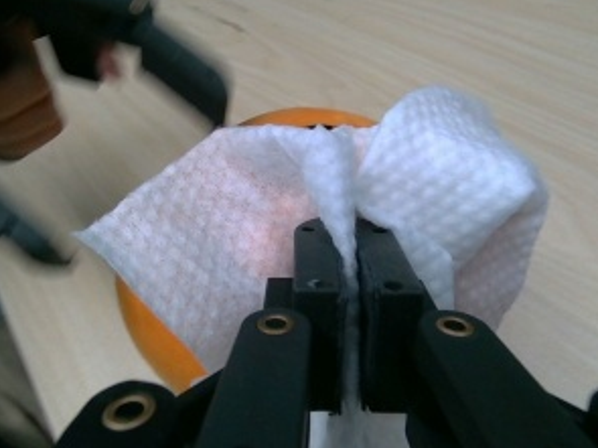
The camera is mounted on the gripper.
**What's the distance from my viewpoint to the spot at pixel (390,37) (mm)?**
I'd say 343mm.

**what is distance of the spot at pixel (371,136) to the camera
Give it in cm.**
Roughly 11.2cm.

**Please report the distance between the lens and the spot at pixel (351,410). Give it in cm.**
Approximately 8.4cm.

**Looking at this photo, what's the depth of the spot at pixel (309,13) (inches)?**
It's about 15.4in away.

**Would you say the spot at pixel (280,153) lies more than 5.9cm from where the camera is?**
Yes.

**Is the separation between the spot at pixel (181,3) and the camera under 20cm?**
No.

